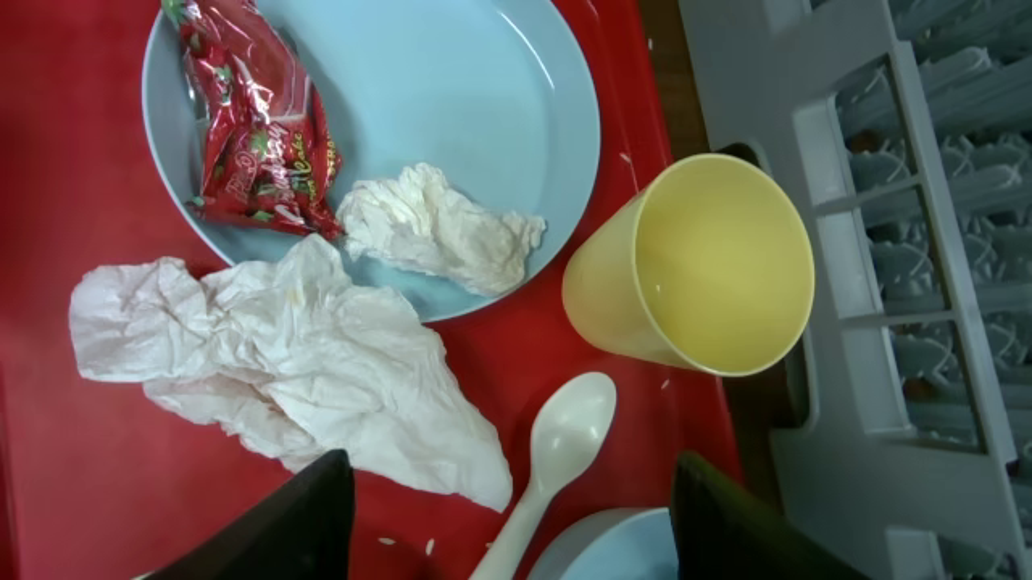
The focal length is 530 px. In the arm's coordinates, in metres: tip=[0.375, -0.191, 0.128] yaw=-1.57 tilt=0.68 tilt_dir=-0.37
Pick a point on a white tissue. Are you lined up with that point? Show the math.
White tissue: pixel (281, 353)
Where the gripper would land, going straight down: (440, 432)
Error right in the image ≈ -0.053 m
Error up in the image ≈ 0.026 m
Image right, in the arm's axes = (cos(yaw), sin(yaw)) = (cos(-1.57), sin(-1.57)) = (0.001, -1.000)
Image up, in the arm's axes = (-sin(yaw), cos(yaw)) = (1.000, 0.001)
Move = error right × image right + error up × image up = -0.053 × (0.001, -1.000) + 0.026 × (1.000, 0.001) = (0.026, 0.053) m
Target = tip + move = (0.375, -0.191) + (0.026, 0.053) = (0.401, -0.138) m
Distance to move = √(0.026² + 0.053²) = 0.059 m
Lined up (within 0.02 m)? 0.059 ≥ 0.02, so no
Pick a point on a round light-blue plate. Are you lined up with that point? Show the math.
Round light-blue plate: pixel (453, 78)
Where the gripper would land, going straight down: (440, 432)
Error right in the image ≈ 0.007 m
Error up in the image ≈ 0.158 m
Image right, in the arm's axes = (cos(yaw), sin(yaw)) = (cos(-1.57), sin(-1.57)) = (0.001, -1.000)
Image up, in the arm's axes = (-sin(yaw), cos(yaw)) = (1.000, 0.001)
Move = error right × image right + error up × image up = 0.007 × (0.001, -1.000) + 0.158 × (1.000, 0.001) = (0.158, -0.007) m
Target = tip + move = (0.375, -0.191) + (0.158, -0.007) = (0.533, -0.198) m
Distance to move = √(0.158² + (-0.007)²) = 0.158 m
Lined up (within 0.02 m)? 0.158 ≥ 0.02, so no
